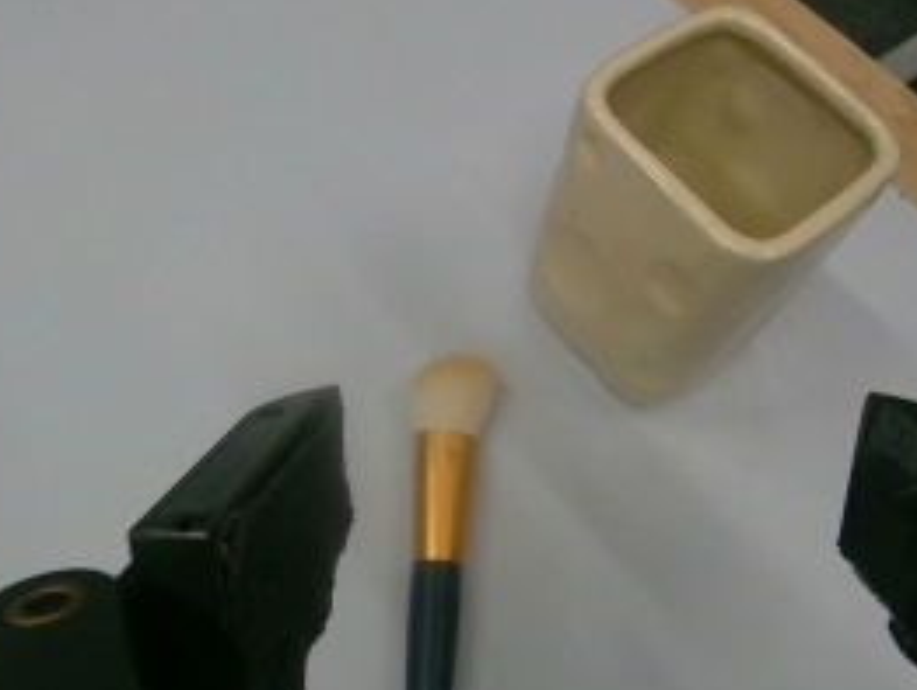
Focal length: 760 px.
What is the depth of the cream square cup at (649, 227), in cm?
25.7
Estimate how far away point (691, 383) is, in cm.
28.3
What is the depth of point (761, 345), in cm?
32.6
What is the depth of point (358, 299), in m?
0.303
